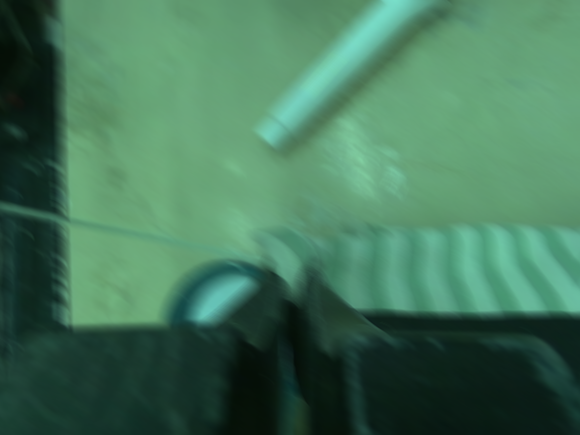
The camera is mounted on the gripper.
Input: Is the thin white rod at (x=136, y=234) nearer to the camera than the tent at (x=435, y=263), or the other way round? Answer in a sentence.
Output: The closer one is the tent.
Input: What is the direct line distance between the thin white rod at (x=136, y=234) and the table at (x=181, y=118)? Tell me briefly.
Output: Around 13.0 cm.
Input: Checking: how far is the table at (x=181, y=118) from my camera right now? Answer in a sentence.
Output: I'd estimate 37.7 cm.
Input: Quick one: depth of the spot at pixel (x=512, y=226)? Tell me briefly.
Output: Approximately 27.7 cm.
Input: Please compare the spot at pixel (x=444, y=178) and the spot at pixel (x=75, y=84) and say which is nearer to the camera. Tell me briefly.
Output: The spot at pixel (x=444, y=178).
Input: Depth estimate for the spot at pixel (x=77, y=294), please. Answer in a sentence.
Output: Its depth is about 35.8 cm.
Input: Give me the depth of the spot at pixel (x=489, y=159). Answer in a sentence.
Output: The depth is 29.6 cm.
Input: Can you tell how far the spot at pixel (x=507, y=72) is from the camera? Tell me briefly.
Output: 30.9 cm or so.
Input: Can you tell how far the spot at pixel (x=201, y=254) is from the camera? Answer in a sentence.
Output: Its depth is about 33.6 cm.
